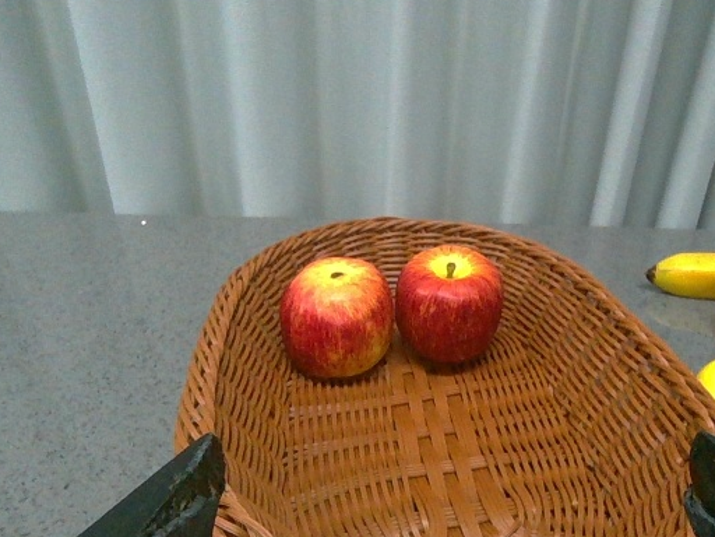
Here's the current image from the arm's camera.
(1) What is the two-direction offset between the gripper axis and the wicker basket at pixel (489, 502)?
A) right 0.035 metres; down 0.136 metres B) left 0.035 metres; down 0.136 metres C) right 0.035 metres; up 0.136 metres D) left 0.035 metres; up 0.136 metres
Solution: A
(2) How far would the fingers have to move in a straight line to touch the carried yellow banana at pixel (691, 273)?
A) 0.446 metres B) 0.697 metres C) 1.090 metres
Solution: A
(3) How deep is the wicker basket at pixel (489, 502) relative to the fingertips, in the gripper's pointing direction?
A) 0.109 metres B) 0.076 metres
Solution: A
